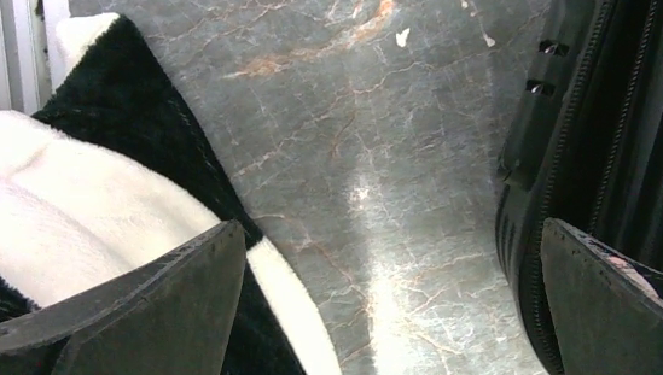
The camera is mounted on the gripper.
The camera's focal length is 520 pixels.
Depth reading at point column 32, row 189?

Roughly 22 centimetres.

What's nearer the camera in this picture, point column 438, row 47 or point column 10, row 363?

Pretty sure it's point column 10, row 363.

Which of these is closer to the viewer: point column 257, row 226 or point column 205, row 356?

Point column 205, row 356 is closest.

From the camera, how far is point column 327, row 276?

It's about 30 centimetres away.

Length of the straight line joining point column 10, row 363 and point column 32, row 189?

17 centimetres

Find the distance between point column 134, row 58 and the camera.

Estimated at 29 centimetres.

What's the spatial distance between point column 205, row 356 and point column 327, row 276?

Somewhere around 18 centimetres.

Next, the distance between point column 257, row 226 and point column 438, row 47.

Looks like 14 centimetres.

